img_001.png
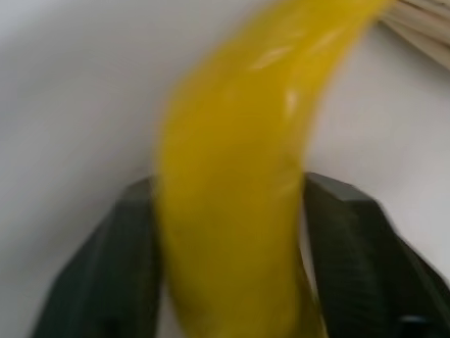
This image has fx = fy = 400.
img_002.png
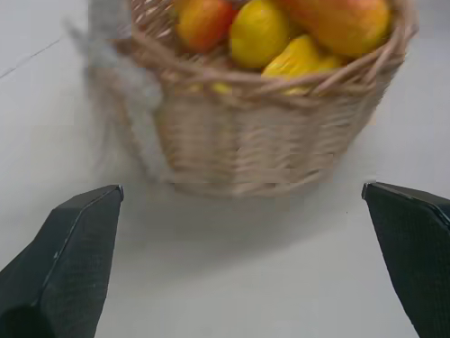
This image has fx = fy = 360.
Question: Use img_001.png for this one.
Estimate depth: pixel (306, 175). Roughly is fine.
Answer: The camera is 9 cm from pixel (306, 175).

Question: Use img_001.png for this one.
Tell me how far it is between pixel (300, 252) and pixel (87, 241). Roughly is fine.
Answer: The distance is about 4 cm.

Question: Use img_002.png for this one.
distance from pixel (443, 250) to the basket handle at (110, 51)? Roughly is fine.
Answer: Just about 17 cm.

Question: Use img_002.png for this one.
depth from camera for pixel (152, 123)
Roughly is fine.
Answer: Approximately 20 cm.

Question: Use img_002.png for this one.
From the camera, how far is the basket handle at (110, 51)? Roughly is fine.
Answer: The depth is 18 cm.

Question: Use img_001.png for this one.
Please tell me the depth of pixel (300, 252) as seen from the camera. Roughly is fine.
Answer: Estimated at 8 cm.

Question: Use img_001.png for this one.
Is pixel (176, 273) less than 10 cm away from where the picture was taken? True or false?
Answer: true

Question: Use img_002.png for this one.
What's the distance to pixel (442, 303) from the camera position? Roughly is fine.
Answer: 7 cm from the camera.

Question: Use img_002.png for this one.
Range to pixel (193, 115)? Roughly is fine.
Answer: That's 19 cm.

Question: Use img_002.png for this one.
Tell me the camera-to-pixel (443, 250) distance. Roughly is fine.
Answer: Close to 7 cm.

